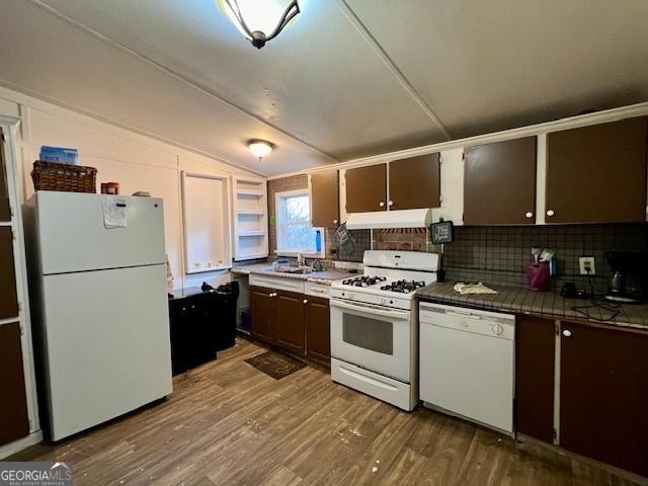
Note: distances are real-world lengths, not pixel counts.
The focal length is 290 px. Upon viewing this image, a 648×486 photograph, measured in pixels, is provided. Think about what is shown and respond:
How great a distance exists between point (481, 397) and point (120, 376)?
8.54 feet

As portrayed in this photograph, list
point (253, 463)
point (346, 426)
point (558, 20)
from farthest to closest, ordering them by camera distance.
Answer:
point (346, 426), point (253, 463), point (558, 20)

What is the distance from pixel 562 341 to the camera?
1722mm

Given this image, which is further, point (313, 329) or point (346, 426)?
point (313, 329)

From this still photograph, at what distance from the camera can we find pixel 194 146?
3385 millimetres

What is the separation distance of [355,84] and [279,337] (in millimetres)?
2612

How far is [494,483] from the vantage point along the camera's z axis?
162 centimetres

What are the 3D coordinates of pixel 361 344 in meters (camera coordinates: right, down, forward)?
(0.32, 0.87, 2.50)

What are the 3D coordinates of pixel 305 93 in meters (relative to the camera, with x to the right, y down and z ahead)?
(-0.14, -1.10, 2.16)

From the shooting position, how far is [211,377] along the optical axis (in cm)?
283

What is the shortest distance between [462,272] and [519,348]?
861 millimetres

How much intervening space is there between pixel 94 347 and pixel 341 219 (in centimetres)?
232

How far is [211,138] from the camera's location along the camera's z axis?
10.2ft

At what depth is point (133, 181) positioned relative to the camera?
310 cm

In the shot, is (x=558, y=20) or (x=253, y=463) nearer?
(x=558, y=20)

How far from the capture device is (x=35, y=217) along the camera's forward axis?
1898 mm

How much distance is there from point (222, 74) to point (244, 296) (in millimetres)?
2930

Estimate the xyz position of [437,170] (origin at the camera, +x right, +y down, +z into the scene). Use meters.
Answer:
(0.94, -0.60, 2.41)

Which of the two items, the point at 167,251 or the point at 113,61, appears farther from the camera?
the point at 167,251

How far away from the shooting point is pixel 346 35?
1601mm

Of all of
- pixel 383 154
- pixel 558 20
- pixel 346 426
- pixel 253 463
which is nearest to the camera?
pixel 558 20

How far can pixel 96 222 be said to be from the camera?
6.77 feet

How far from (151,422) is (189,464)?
62cm
